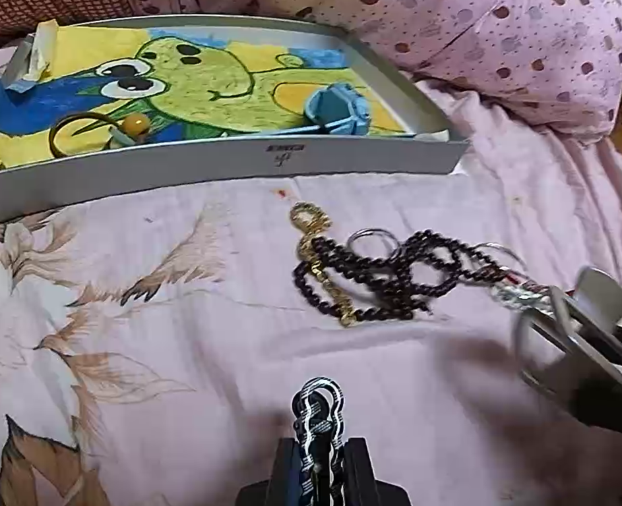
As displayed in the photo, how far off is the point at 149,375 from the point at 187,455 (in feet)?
0.11

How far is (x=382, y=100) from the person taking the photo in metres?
0.40

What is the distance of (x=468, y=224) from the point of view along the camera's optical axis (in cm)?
28.3

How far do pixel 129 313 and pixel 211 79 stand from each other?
0.25 m

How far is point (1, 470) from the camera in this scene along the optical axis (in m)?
0.10

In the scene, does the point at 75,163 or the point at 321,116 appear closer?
the point at 75,163

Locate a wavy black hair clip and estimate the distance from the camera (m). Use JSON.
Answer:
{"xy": [321, 415], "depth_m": 0.117}

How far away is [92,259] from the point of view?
0.18 meters

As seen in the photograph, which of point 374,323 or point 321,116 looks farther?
point 321,116

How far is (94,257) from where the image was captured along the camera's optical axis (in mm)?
180

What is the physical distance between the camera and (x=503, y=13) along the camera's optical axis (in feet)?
1.30

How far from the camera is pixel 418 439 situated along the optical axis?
150mm

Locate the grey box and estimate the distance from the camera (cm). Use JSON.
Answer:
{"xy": [220, 173], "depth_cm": 24.1}

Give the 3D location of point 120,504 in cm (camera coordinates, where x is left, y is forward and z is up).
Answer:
(6.4, 10.6, -7.8)

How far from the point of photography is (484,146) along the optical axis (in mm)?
395

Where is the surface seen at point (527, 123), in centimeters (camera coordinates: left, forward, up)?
(-30.0, 51.4, 20.0)

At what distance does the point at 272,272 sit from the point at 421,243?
0.10 m

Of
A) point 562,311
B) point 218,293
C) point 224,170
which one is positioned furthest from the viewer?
point 224,170

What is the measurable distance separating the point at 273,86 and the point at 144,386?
299 mm
